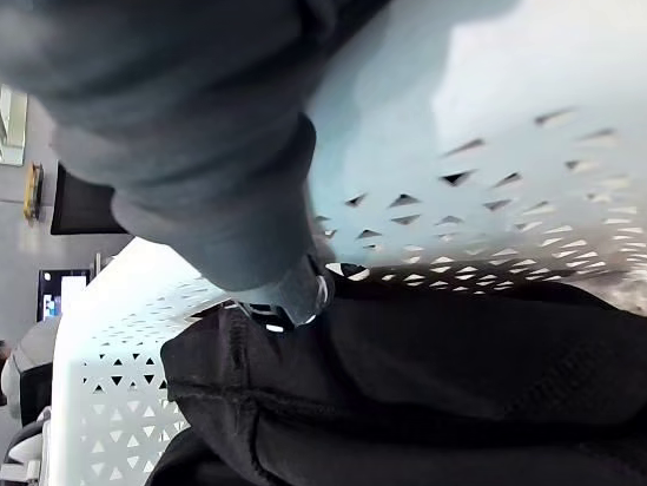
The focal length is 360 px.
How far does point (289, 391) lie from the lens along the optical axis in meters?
0.113

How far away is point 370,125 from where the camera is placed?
64 mm

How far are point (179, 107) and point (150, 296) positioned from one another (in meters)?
0.098

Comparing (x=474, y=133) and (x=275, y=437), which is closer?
(x=474, y=133)

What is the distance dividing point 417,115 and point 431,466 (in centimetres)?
8.6

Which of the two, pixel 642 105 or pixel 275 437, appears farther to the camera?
pixel 275 437

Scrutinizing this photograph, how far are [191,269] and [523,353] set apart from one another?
0.330ft

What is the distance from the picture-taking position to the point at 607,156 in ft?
0.260

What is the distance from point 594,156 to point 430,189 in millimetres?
34

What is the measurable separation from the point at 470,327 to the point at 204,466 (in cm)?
14.9

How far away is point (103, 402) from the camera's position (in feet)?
0.670

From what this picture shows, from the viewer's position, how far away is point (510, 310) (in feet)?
0.364

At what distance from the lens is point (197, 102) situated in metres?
0.044

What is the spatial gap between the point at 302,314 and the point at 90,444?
197mm

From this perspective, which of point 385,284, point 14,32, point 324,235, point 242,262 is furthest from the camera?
point 385,284

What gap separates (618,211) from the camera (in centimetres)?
10.4

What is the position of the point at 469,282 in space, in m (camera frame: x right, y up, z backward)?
(0.058, -0.016, -0.143)

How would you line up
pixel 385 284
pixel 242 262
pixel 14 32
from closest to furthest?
pixel 14 32 → pixel 242 262 → pixel 385 284

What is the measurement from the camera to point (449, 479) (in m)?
0.089

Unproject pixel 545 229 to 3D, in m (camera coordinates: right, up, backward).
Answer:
(0.066, 0.004, -0.110)

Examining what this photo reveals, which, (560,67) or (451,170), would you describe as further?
(451,170)

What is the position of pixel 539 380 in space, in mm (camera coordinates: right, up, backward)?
(59, -38, -100)

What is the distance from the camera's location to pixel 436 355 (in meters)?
0.106
